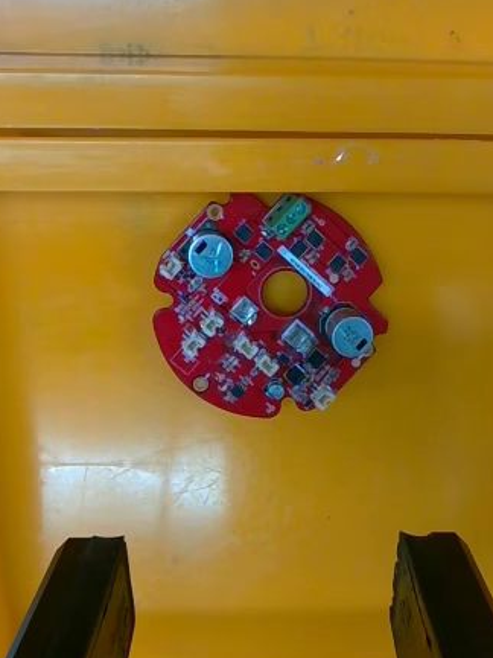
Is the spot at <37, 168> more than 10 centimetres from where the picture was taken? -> Yes
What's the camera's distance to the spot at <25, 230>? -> Around 23.7 centimetres
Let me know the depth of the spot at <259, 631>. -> Around 32.6 centimetres
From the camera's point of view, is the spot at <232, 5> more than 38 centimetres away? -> No
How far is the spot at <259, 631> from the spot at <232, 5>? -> Around 29.9 centimetres
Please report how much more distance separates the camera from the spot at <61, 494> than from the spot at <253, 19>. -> Around 8.6 centimetres
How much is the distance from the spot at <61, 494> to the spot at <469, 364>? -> Around 19.6 centimetres
